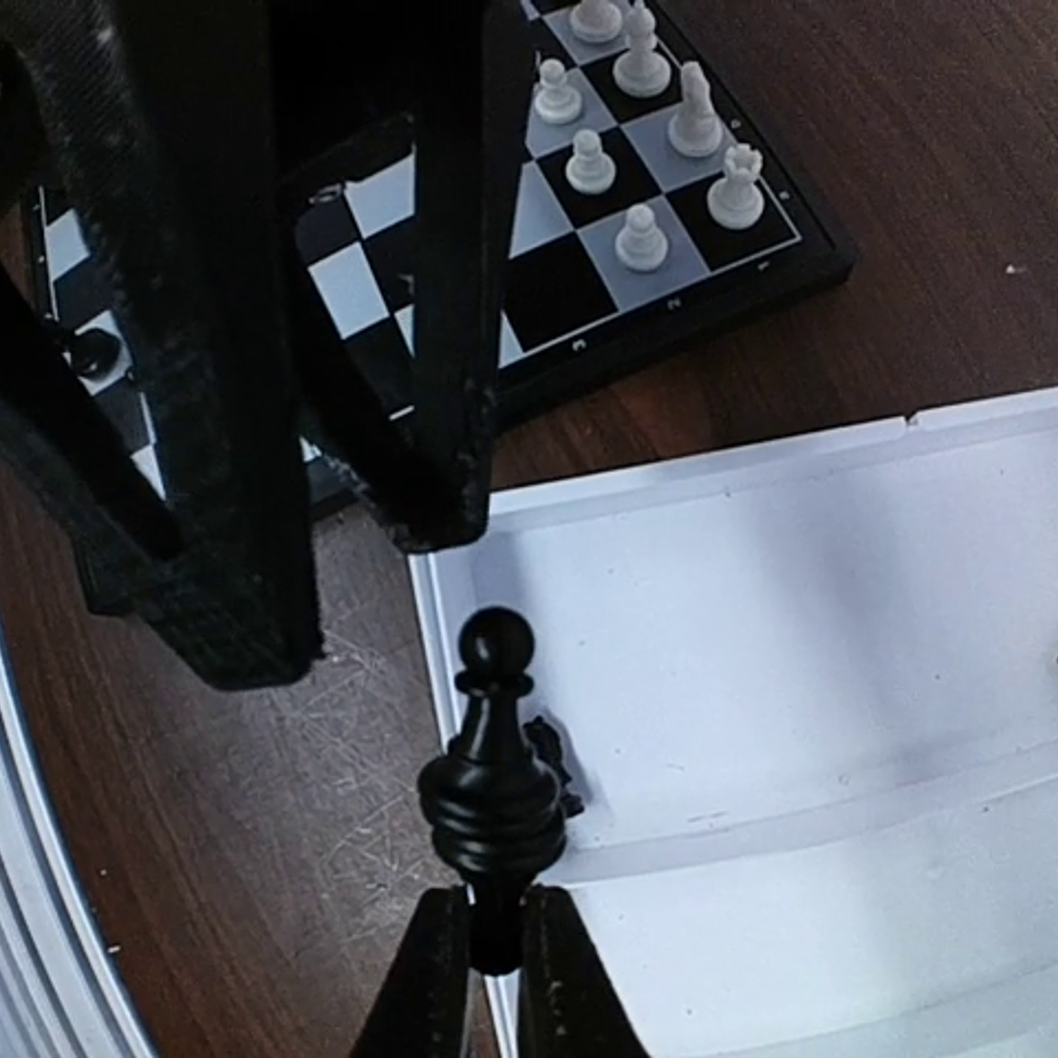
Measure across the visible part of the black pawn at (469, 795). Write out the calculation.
True size ≈ 1.5 cm
Endpoints: (421, 804), (556, 780)
Size in pixels = √((556 - 421)² + (804 - 780)²) = 137 px
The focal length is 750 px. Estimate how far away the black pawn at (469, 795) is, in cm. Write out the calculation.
Depth = focal length × true size / size in pixels = 750 × 1.5 / 137 = 8.2 cm
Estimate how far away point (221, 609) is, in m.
0.069
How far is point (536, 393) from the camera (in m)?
0.218
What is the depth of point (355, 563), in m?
0.238
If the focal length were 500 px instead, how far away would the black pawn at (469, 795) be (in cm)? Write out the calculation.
Depth = focal length × true size / size in pixels = 500 × 1.5 / 137 = 5.5 cm
